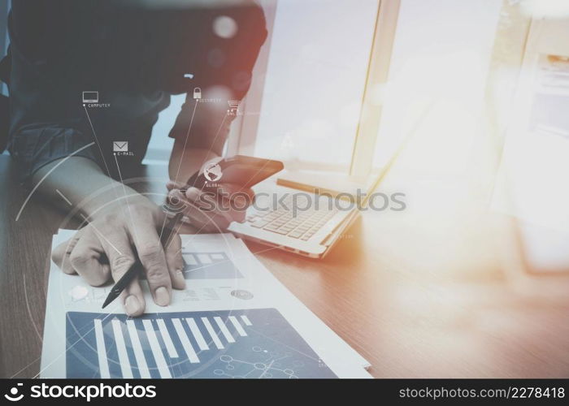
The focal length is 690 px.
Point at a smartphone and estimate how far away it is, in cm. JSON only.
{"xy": [235, 172], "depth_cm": 74.1}
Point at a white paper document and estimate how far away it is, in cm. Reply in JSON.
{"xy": [193, 325], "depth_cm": 52.6}
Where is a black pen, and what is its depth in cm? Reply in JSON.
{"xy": [137, 264], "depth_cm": 55.6}
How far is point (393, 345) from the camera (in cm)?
55.2
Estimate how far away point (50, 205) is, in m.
0.667
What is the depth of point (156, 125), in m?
0.650
